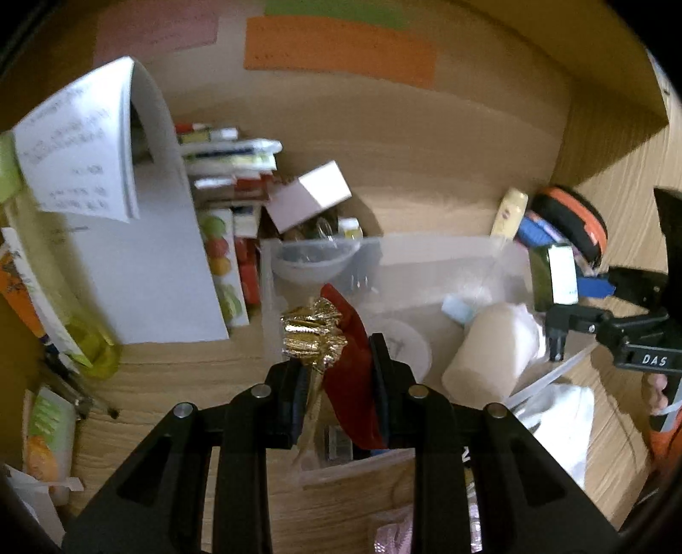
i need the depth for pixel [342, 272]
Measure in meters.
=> 0.230
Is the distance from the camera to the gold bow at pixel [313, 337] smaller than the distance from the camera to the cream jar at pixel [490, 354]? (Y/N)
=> Y
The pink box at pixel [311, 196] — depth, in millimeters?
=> 213
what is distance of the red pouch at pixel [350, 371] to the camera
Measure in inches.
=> 3.6
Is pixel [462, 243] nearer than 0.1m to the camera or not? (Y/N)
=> N
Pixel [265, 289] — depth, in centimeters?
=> 15.0
